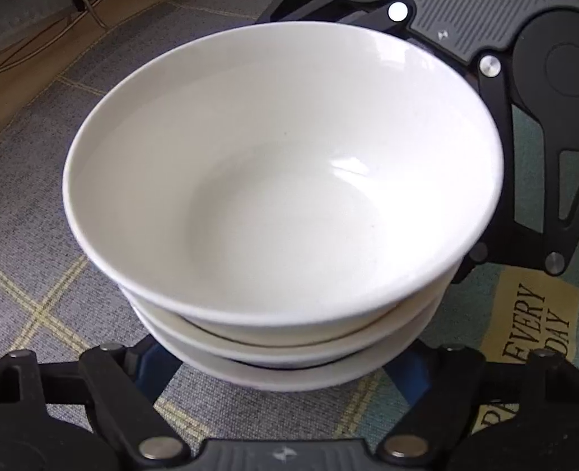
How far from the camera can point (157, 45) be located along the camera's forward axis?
323 mm

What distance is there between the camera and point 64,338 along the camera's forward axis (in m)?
0.178

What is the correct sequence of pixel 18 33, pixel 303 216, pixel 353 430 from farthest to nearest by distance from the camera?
1. pixel 18 33
2. pixel 353 430
3. pixel 303 216

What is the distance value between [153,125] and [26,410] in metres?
0.093

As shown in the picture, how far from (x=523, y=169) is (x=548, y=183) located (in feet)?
0.479

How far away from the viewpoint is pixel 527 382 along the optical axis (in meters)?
0.084

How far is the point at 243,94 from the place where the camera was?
0.138 meters

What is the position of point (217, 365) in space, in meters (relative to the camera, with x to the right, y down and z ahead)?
(-0.016, 0.030, 0.092)

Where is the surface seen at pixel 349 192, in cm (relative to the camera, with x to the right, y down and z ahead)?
(2.0, -1.4, 13.9)

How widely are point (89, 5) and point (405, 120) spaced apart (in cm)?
32.3

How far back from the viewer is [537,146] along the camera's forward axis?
25.3cm

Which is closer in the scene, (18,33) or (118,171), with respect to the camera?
(118,171)

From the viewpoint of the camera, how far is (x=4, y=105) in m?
0.285

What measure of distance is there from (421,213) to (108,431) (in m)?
0.100

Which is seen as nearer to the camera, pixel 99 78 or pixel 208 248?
pixel 208 248

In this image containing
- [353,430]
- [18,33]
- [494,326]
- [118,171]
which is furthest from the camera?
[18,33]

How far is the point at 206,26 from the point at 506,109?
0.998ft

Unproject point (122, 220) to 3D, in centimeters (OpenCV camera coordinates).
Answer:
(-4.6, -0.4, 10.9)

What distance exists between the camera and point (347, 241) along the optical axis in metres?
0.130

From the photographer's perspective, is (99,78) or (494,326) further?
(99,78)

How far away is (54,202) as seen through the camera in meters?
0.225

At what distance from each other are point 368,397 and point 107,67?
31.3 cm

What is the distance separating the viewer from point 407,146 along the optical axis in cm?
12.5
